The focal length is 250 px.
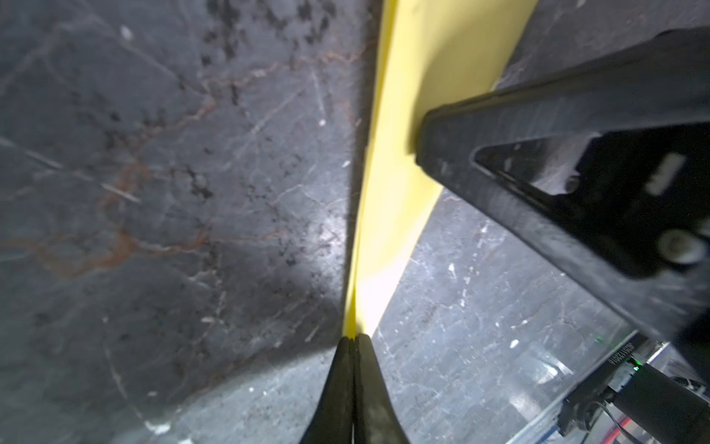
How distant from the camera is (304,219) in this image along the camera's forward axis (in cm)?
7.6

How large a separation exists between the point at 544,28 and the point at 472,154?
0.208 ft

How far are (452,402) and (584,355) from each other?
0.193 meters

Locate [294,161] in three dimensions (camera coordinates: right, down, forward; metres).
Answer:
(-0.016, -0.013, 0.069)

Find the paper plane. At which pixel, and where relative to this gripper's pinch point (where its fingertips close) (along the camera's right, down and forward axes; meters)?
(399, 115), offset (0.015, -0.078, -0.018)

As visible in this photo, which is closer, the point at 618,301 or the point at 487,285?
the point at 618,301

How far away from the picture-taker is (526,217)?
71 millimetres

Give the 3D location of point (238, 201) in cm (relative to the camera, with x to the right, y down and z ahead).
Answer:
(-3.1, -0.2, 6.6)

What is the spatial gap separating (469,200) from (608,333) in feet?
1.062

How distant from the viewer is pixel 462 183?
0.073 m

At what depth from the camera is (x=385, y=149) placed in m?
0.078

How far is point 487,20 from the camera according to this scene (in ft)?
0.256

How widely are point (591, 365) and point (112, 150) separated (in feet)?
1.382

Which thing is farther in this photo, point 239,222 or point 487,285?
point 487,285

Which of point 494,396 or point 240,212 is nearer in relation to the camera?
point 240,212

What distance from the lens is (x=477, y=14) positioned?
0.250 ft

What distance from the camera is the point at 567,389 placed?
0.879 feet

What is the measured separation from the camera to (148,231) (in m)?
0.060
